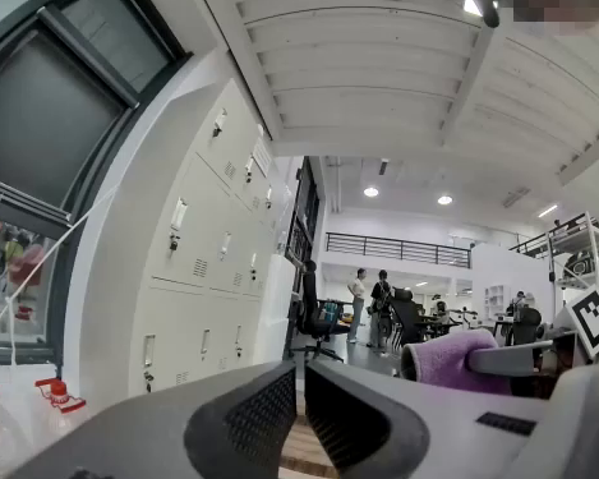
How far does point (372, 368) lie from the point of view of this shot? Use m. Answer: The depth is 1.962 metres.
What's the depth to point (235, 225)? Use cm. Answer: I'd estimate 95.2 centimetres.
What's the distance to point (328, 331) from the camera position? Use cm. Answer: Somewhere near 199.9 centimetres.
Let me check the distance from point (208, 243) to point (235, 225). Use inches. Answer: ~8.3 inches
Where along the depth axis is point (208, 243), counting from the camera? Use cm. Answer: Roughly 76.9 centimetres from the viewpoint.
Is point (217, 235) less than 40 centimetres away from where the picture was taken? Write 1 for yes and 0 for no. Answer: 0
